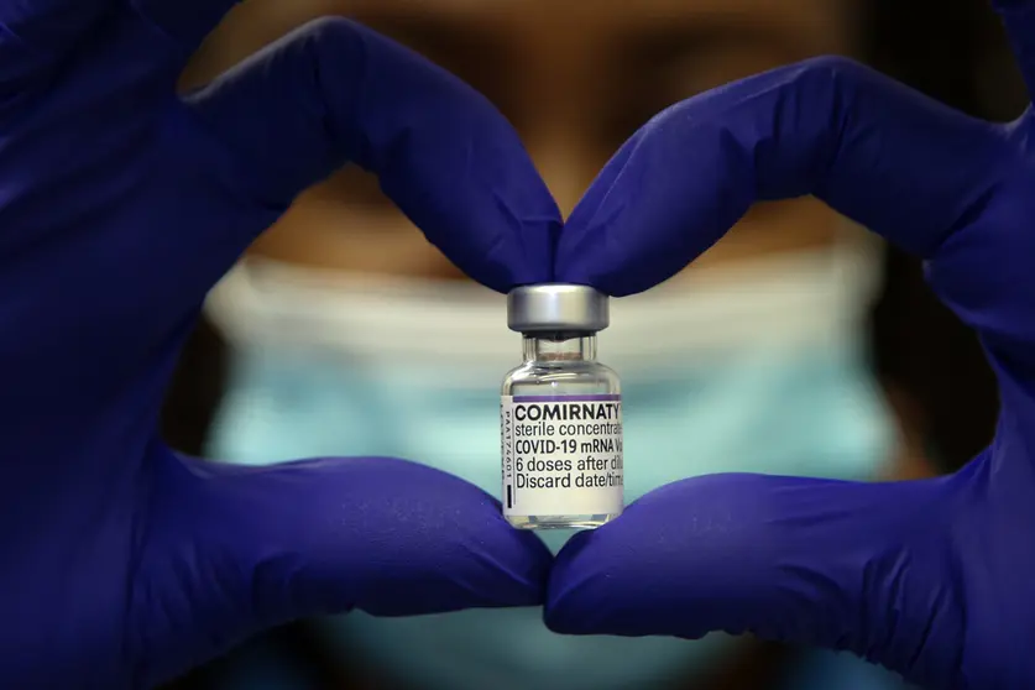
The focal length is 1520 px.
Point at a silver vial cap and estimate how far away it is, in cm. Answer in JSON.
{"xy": [557, 309], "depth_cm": 21.2}
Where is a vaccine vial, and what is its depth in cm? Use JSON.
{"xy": [562, 414], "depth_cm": 20.7}
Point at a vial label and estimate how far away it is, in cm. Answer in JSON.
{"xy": [562, 455], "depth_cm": 20.7}
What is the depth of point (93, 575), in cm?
22.0
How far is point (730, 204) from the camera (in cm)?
22.0
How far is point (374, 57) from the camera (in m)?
0.223
